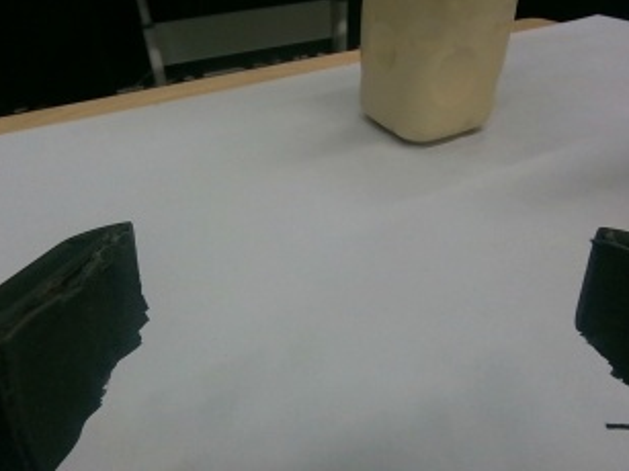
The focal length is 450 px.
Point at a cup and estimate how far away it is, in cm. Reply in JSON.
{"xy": [435, 58], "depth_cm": 28.2}
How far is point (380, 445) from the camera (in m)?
0.157
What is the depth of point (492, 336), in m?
0.192
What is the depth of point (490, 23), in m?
0.283
